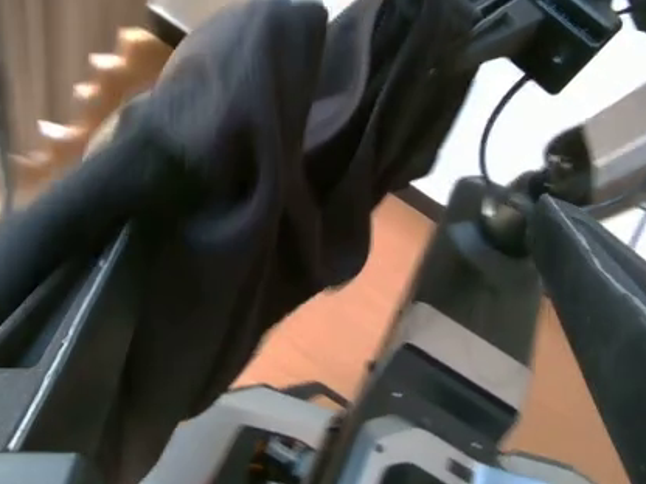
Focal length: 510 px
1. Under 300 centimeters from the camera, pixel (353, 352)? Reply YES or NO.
YES
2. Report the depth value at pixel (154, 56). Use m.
1.642
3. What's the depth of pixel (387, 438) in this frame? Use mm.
462
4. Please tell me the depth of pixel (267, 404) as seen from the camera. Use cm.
104.1
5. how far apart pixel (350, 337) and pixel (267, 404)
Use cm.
49.3
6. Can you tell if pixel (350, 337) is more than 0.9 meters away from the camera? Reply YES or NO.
YES
